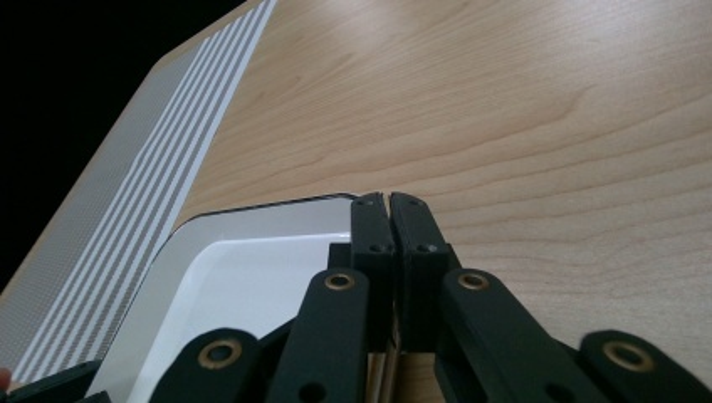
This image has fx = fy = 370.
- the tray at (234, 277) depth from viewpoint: 0.190 metres
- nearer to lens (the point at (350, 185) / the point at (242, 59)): The point at (350, 185)
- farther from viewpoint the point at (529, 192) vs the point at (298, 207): The point at (298, 207)
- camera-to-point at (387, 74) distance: 0.226 metres
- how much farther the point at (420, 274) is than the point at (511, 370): 0.026 metres
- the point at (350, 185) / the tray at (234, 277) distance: 0.077 metres
